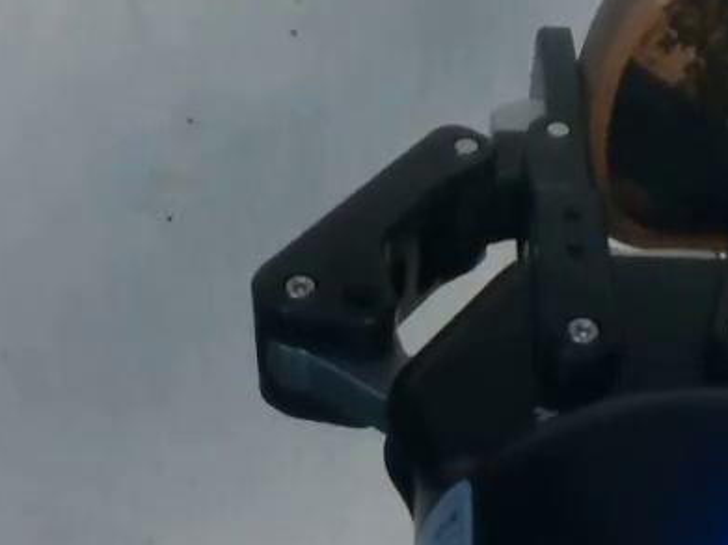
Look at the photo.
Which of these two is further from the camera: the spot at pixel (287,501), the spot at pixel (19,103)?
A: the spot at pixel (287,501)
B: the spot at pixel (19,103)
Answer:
A
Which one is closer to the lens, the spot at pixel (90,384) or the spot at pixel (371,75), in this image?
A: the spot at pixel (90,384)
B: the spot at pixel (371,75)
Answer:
B
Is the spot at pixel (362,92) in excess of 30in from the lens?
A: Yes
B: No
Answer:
B
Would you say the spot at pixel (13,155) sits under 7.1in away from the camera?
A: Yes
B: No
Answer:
B
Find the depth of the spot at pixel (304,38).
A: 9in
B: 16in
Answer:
B
